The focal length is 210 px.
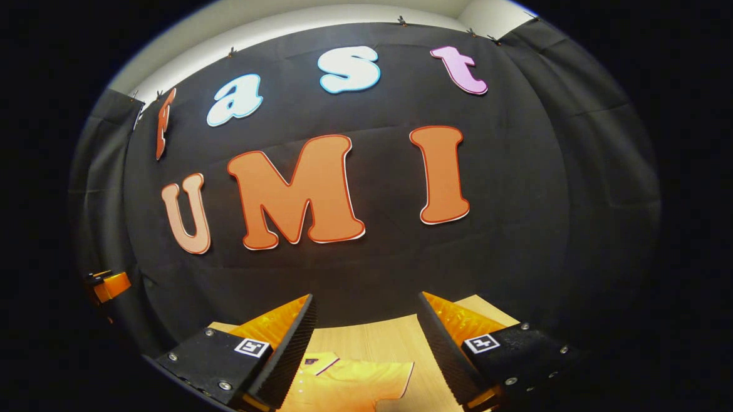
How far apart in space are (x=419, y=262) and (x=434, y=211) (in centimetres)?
17.9

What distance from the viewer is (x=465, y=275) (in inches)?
23.42

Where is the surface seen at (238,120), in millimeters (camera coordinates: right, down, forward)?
(-397, -307, 480)

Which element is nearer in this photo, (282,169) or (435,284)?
(282,169)

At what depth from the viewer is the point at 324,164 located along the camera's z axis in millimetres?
507

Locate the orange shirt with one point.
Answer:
(341, 389)

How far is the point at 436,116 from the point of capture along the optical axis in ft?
1.71

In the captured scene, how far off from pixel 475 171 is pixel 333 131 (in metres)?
0.44

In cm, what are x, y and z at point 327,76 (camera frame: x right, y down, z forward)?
(-11.4, -45.1, 48.8)

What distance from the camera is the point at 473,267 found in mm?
591

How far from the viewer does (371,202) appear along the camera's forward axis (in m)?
0.53

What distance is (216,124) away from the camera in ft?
1.56

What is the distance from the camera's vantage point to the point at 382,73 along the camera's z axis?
0.50 meters

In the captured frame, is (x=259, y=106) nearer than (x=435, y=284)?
Yes

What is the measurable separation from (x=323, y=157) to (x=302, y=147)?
68 millimetres

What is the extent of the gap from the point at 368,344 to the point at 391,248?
14.07 inches

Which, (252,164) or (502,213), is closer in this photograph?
(252,164)

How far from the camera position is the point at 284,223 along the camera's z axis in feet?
1.70
